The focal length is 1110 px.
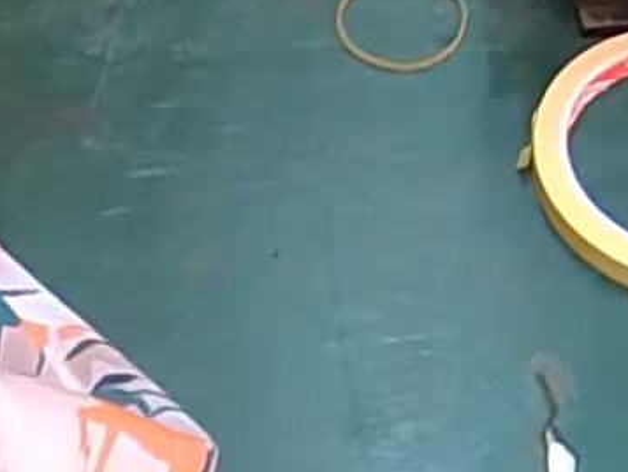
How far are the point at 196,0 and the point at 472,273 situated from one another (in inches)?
5.62

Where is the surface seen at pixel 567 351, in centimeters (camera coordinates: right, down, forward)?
(6.7, 3.0, 29.6)

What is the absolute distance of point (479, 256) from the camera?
1.032 ft

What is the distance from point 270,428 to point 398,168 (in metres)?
0.090

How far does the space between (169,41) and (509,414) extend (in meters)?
0.170

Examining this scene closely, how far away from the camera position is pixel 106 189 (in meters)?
0.338

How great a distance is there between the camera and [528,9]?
36.5 cm

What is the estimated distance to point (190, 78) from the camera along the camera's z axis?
14.17 inches

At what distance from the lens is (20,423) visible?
19.6 cm

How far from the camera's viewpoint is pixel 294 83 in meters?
0.355

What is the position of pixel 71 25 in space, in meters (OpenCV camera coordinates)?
(-0.084, -0.072, 0.378)

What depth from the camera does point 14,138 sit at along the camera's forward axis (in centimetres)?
35.2

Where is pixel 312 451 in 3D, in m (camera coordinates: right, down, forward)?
(0.000, 0.054, 0.285)

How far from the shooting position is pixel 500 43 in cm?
35.7

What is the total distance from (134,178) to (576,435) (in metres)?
0.149

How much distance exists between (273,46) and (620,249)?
134 millimetres

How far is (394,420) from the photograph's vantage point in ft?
0.945
